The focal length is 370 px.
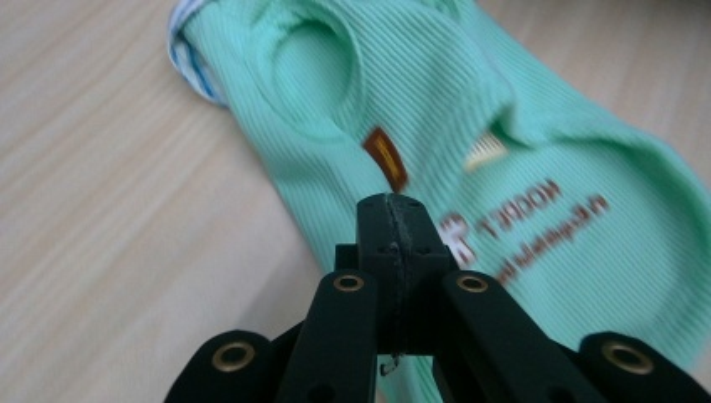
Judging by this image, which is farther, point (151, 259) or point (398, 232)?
point (151, 259)

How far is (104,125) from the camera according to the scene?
17.3 centimetres

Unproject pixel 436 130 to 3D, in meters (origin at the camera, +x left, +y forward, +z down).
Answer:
(-0.035, 0.158, -0.031)

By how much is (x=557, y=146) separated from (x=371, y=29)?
104mm

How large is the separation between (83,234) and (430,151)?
5.98 inches

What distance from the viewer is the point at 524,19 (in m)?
0.203

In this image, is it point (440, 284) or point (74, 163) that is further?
point (74, 163)

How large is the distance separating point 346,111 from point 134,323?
12.5cm

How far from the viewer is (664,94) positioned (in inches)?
7.24

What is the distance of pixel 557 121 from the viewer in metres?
0.174

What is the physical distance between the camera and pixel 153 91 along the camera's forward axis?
18.0 centimetres

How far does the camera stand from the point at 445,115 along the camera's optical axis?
0.157 meters

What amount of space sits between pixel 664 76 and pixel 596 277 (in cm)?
12.1

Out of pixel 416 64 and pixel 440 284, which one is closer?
pixel 440 284

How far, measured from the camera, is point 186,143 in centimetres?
16.9

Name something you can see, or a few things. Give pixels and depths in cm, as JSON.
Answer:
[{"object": "small mint-green garment", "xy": [535, 143], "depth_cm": 17.0}]

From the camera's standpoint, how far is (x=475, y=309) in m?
0.062

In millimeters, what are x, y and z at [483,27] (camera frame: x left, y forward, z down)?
(-68, 193, -93)
